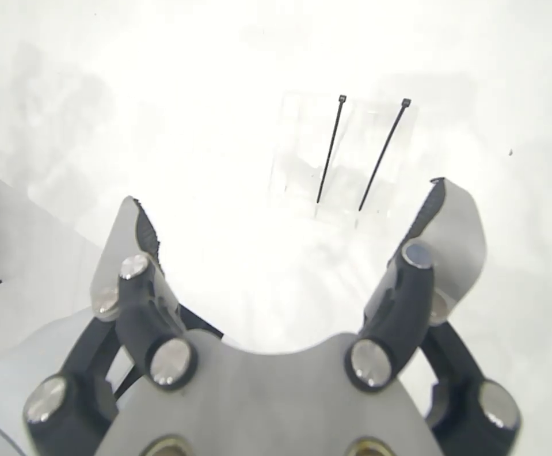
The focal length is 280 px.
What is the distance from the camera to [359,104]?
198 millimetres

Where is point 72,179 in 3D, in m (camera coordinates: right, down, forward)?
(-0.267, -0.065, 0.337)

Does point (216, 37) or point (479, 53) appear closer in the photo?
point (479, 53)

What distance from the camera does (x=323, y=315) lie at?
0.904 ft

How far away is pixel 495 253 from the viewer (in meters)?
0.209

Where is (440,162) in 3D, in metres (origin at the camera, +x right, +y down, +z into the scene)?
(0.130, -0.053, 0.197)

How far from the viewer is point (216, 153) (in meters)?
0.255

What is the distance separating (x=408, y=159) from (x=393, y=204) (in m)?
0.039

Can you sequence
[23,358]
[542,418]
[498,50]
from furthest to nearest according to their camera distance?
1. [23,358]
2. [542,418]
3. [498,50]

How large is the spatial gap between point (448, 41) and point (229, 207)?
9.03 inches

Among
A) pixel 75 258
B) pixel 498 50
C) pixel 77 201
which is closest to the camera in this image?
pixel 498 50

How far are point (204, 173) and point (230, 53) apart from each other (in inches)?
4.71

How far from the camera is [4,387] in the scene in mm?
406

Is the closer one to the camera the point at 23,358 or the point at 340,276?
the point at 340,276

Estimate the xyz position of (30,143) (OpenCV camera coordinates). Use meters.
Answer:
(-0.339, -0.119, 0.344)

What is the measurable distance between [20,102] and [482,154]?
533 millimetres

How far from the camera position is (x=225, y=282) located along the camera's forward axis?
0.996 feet

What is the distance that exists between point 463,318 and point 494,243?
7.1 centimetres

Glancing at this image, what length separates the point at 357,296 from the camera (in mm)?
257

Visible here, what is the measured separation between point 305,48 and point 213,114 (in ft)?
0.344

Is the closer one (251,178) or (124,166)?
(251,178)

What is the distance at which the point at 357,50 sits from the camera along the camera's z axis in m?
0.185

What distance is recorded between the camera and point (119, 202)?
32.1 cm
